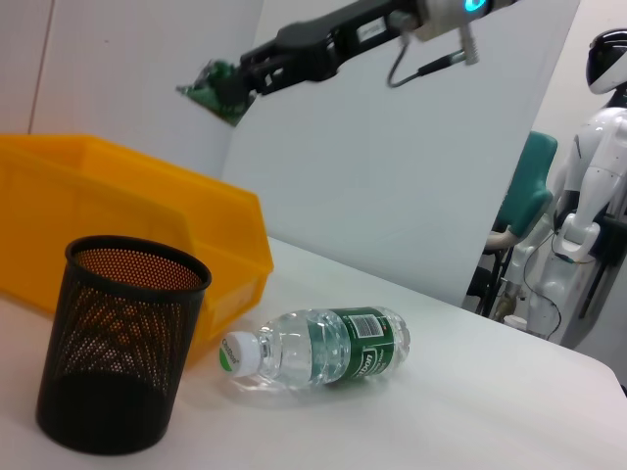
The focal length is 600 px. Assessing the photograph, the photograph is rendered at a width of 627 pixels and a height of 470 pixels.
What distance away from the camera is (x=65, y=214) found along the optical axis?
17.46 inches

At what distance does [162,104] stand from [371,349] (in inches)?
15.08

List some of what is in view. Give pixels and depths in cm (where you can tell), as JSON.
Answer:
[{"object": "bin", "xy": [119, 225], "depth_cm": 43.3}, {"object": "green scrap", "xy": [208, 87]}]

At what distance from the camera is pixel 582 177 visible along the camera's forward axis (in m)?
1.960

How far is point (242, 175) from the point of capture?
902 millimetres

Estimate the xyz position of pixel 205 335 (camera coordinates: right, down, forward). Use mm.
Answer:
(-75, 72, 439)

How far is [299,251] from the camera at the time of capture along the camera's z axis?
860mm

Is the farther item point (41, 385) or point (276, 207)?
point (276, 207)

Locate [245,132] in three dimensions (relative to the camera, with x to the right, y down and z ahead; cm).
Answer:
(-9.1, -15.6, 88.7)

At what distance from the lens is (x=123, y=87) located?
1.998 ft

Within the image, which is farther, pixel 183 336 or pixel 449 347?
pixel 449 347

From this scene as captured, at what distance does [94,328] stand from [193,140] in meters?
0.503

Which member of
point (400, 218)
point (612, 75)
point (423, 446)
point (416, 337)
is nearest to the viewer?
point (423, 446)

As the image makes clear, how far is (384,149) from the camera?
0.841 metres

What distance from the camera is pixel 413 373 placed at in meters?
0.569

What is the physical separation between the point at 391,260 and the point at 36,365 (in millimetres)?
558

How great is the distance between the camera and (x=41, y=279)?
46.7 centimetres

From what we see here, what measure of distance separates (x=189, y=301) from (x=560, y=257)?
1768 mm
